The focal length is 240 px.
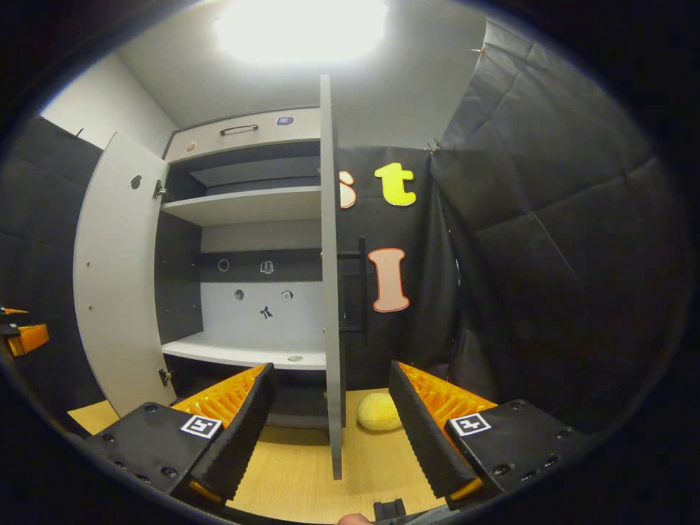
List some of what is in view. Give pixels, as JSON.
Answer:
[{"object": "wood floor", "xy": [301, 474]}]

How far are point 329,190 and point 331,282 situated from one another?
4.42 inches

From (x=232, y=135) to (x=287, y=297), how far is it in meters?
0.639

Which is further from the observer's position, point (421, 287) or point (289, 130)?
point (421, 287)

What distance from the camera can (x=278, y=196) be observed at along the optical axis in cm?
52.1

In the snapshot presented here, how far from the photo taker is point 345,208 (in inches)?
44.64

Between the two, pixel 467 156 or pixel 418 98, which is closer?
pixel 467 156

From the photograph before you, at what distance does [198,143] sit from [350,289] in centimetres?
89.2

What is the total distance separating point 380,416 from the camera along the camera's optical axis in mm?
564

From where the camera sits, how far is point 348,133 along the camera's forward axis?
4.045 feet

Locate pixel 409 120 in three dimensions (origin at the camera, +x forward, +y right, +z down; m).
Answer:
(1.275, 0.417, -1.072)

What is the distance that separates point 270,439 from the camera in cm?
49.6

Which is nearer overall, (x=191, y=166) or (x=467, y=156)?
(x=191, y=166)

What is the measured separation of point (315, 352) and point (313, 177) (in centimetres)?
66.5

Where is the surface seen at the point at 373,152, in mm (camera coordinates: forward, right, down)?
(1207, 145, -708)

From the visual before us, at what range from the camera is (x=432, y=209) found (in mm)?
1151

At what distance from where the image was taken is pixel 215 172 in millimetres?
643

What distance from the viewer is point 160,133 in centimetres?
143.8
